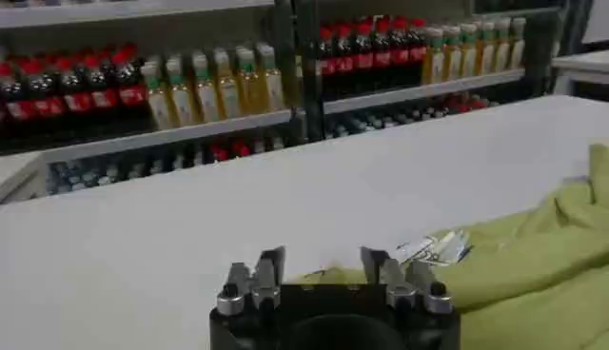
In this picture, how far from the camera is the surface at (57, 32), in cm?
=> 106.2 centimeters.
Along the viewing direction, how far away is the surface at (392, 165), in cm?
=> 48.7 centimeters.
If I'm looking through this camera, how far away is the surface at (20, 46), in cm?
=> 105.9 centimeters.
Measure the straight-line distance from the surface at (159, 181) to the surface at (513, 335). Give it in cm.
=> 49.1 centimeters.
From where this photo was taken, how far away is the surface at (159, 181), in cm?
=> 50.7 centimeters.
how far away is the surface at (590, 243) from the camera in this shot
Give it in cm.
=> 28.9 centimeters.
